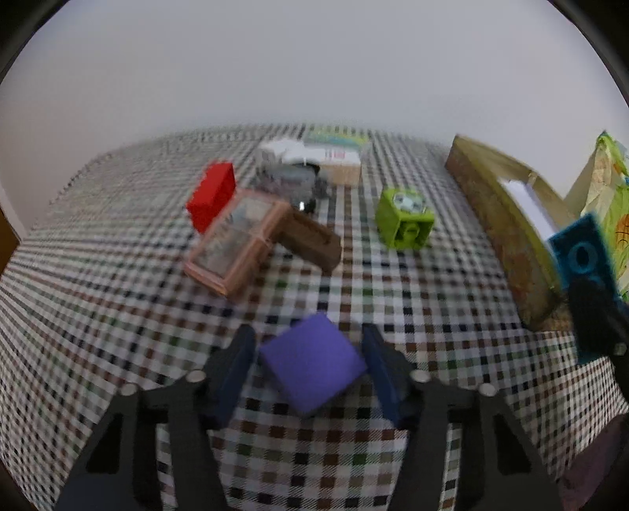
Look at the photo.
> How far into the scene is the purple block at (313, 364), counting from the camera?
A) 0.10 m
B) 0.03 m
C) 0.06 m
A)
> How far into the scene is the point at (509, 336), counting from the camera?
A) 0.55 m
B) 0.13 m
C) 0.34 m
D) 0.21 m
B)
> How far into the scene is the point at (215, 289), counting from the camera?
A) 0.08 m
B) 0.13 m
B)
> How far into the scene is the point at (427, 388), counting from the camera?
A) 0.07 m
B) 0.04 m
A)
